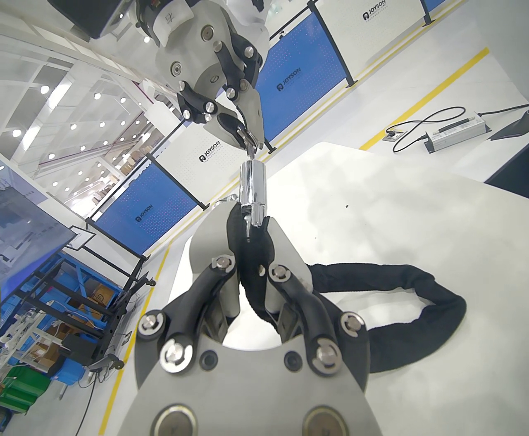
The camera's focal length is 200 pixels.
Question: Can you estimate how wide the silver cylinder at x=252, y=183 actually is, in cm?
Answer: About 1.7 centimetres

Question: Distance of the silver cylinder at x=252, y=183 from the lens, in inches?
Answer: About 5.1 inches

